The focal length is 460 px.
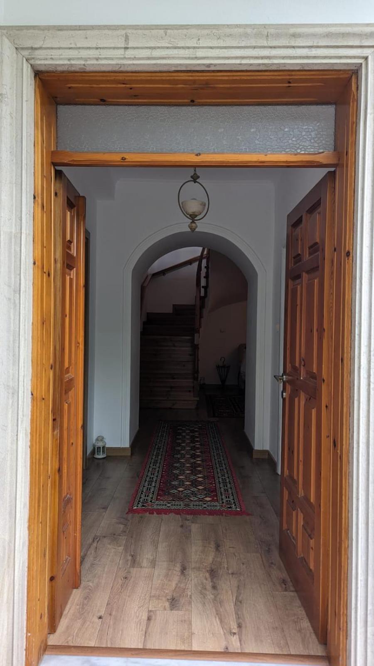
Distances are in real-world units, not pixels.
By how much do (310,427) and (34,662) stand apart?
158 centimetres

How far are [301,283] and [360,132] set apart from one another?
997 mm

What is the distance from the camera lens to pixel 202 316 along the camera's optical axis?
36.9 feet

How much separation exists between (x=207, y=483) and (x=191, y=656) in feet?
7.86

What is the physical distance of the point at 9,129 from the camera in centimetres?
171

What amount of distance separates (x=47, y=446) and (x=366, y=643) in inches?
56.6

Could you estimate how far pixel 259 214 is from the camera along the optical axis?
5195 millimetres

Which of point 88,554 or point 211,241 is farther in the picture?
point 211,241

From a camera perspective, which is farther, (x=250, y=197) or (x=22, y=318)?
(x=250, y=197)

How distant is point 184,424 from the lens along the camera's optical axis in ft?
22.9

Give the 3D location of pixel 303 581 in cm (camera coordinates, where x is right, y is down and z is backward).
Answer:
(59, 126, -236)

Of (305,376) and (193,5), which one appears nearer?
(193,5)

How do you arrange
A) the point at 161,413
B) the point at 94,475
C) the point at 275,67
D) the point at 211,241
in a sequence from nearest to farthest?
the point at 275,67 < the point at 94,475 < the point at 211,241 < the point at 161,413

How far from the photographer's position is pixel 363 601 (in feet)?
5.61

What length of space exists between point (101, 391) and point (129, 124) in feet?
12.0

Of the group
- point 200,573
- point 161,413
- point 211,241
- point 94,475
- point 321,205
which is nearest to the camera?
point 321,205

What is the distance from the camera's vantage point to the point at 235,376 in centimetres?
1123

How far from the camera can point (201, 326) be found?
442 inches

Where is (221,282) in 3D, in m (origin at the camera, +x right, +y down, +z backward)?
(0.79, -1.15, -10.57)

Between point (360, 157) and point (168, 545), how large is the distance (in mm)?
2612

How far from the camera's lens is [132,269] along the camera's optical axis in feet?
17.0

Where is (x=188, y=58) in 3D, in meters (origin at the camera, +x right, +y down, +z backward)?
(0.00, -1.02, -1.72)

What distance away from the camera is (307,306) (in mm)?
2463
